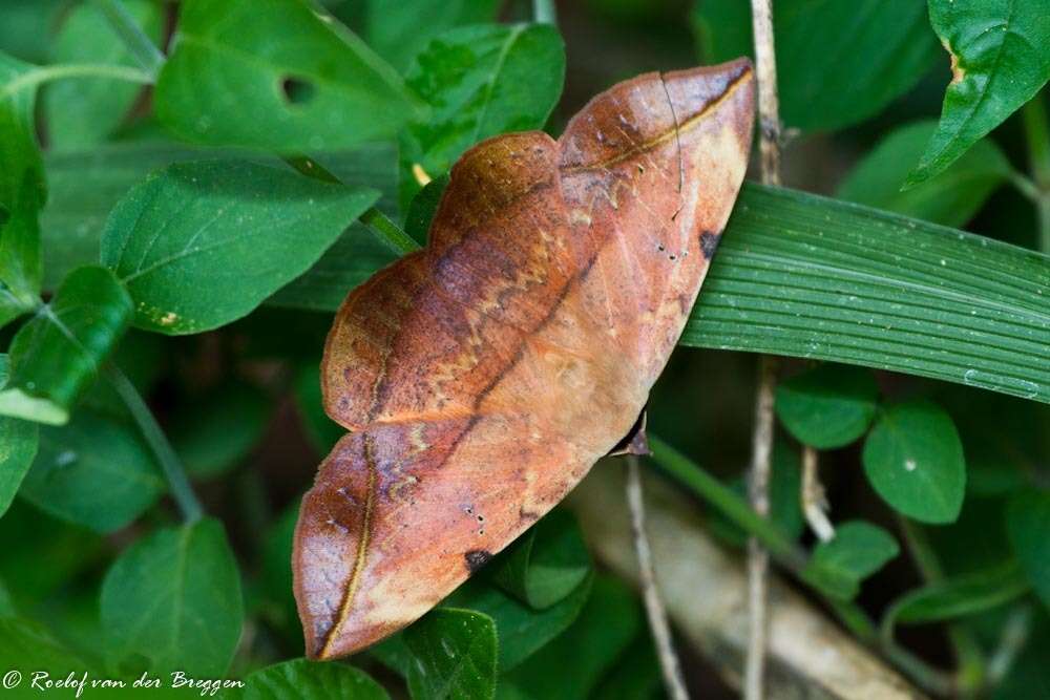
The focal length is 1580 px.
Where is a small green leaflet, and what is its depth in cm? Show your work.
Pixel: (174, 602)
Endpoints: (151, 670), (206, 518)
Size in pixels = sqrt((206 - 151)^2 + (670 - 518)^2) = 162 px
True size: about 1.6 cm
Distance = focal length * true size / size in pixels = 1580 * 1.6 / 162 = 15.6 cm
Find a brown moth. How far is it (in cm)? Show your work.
Pixel: (510, 344)
Endpoints: (305, 630), (741, 59)
Size in pixels = sqrt((741 - 305)^2 + (630 - 59)^2) = 718 px
True size: about 6.3 cm
Distance = focal length * true size / size in pixels = 1580 * 6.3 / 718 = 13.9 cm
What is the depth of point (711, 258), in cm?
14.0
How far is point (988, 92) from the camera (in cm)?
12.9
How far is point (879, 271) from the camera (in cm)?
14.0
